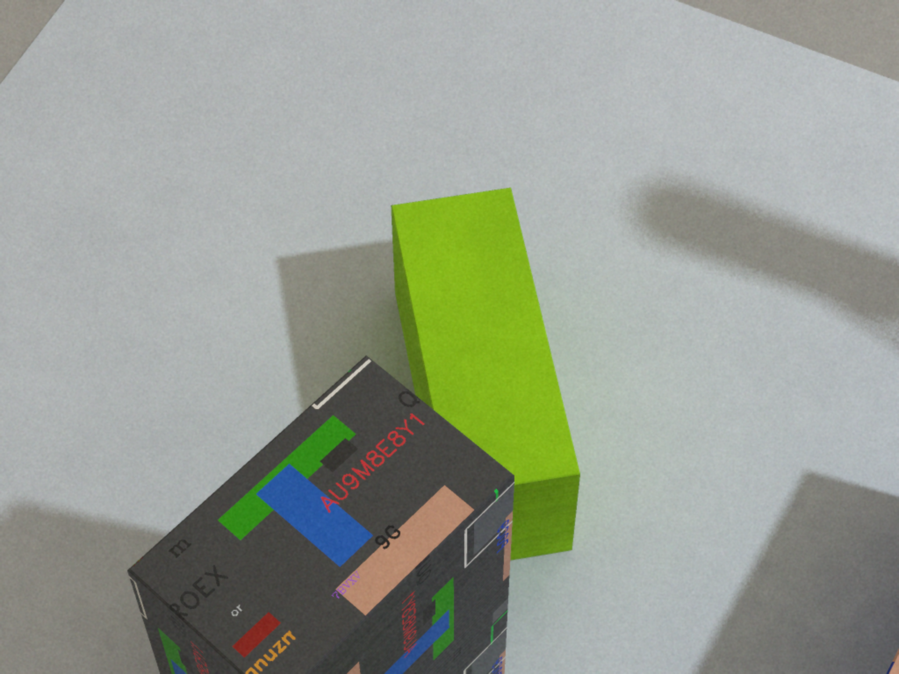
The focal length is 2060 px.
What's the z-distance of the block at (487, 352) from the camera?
I'd estimate 75.2 cm.
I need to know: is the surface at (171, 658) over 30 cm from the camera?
yes
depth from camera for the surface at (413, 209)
About 78.6 cm from the camera.
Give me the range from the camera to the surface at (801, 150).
Somewhere near 87.7 cm.
